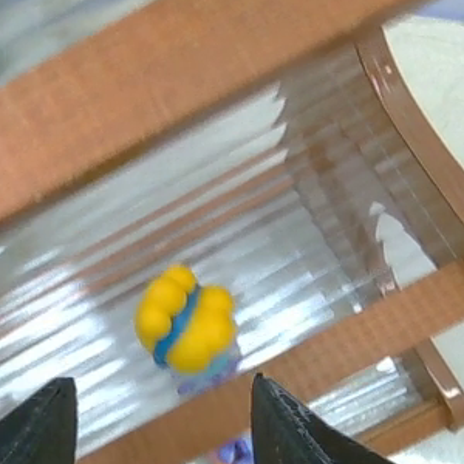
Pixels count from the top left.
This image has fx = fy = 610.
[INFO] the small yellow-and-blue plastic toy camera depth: 178 mm.
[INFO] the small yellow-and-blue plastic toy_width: 30 mm.
